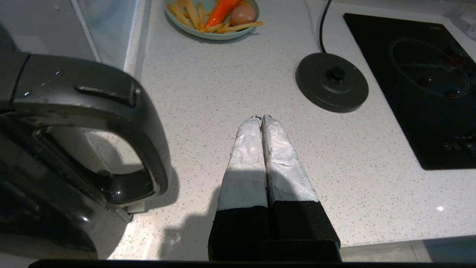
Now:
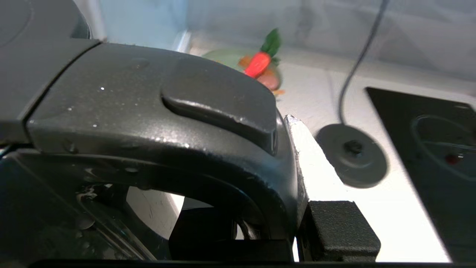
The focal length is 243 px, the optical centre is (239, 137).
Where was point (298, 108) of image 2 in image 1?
[278, 40]
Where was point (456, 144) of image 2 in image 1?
[428, 65]
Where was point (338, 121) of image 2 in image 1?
[319, 50]
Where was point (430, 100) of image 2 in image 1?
[407, 23]
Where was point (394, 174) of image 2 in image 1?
[372, 97]
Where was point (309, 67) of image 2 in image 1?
out of view
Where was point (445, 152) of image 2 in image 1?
[418, 73]
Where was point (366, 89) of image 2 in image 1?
[344, 16]
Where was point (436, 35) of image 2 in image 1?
out of view
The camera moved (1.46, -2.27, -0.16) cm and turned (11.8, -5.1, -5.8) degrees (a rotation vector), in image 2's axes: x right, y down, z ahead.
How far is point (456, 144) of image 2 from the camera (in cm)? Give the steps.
In image 1: (428, 65)
Lens distortion: small
Without the rotation = (428, 65) rotated by (-11.8, 5.1, 5.8) degrees = (463, 135)
Shift in y = 135 - 144 = -9 px, too small to triangulate
Depth by eye ≈ 53.3 cm
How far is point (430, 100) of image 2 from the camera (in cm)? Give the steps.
In image 1: (407, 23)
Lens distortion: small
Without the rotation = (407, 23) rotated by (-11.8, 5.1, 5.8) degrees = (437, 92)
Shift in y = 92 - 100 = -8 px, too small to triangulate
Depth by eye ≈ 64.3 cm
